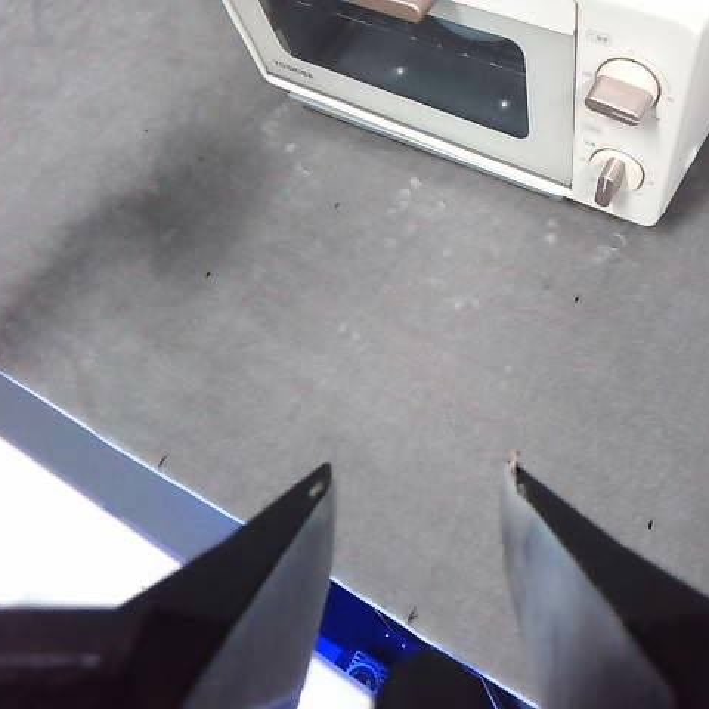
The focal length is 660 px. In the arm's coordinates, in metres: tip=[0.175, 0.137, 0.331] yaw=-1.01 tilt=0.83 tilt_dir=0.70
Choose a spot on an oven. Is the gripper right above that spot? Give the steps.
Oven: at (526, 76)
Where the gripper would land: (487, 613)
Gap right in the image ≈ 0.039 m
Gap up in the image ≈ 0.298 m
Image right, in the arm's axes = (cos(yaw), sin(yaw)) = (cos(-1.01), sin(-1.01)) = (0.532, -0.847)
Image up, in the arm's axes = (-sin(yaw), cos(yaw)) = (0.847, 0.532)
Move = gap right × image right + gap up × image up = 0.039 × (0.532, -0.847) + 0.298 × (0.847, 0.532) = (0.273, 0.126) m
Goal = tip + move = (0.175, 0.137) + (0.273, 0.126) = (0.448, 0.263) m
Distance to move = √(0.273² + 0.126²) = 0.301 m
Lined up (within 0.02 m)? 0.301 ≥ 0.02, so no
